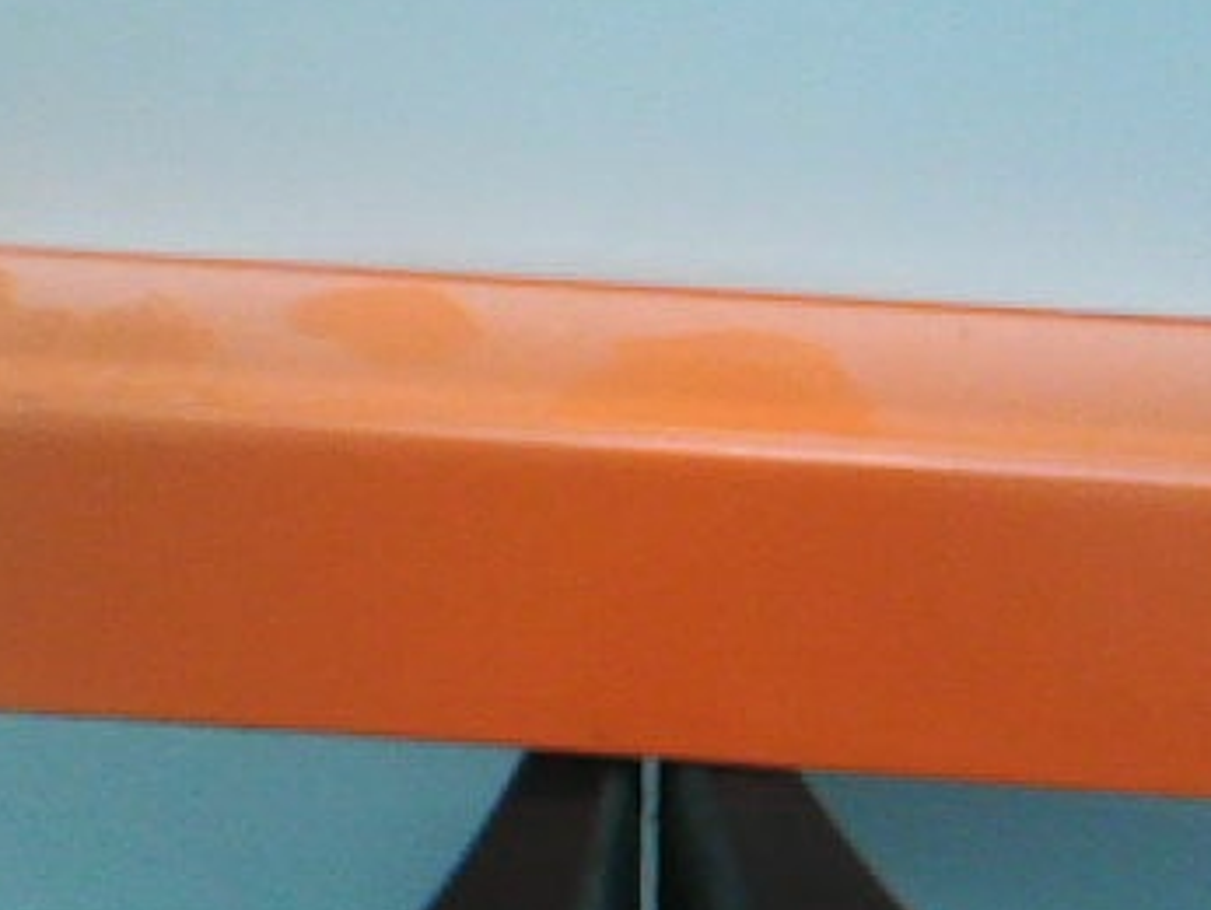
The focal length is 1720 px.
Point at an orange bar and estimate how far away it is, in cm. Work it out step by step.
Location: (1097, 551)
Edges: (620, 750), (647, 293)
Apparent span = sqrt((647 - 620)^2 + (750 - 293)^2) = 458 px
Real span ≈ 2.8 cm
Distance from the camera = focal length * real span / apparent span = 1720 * 2.8 / 458 = 10.5 cm
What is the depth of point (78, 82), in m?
0.119
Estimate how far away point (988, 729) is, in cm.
9.9
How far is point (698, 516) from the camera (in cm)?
9.7
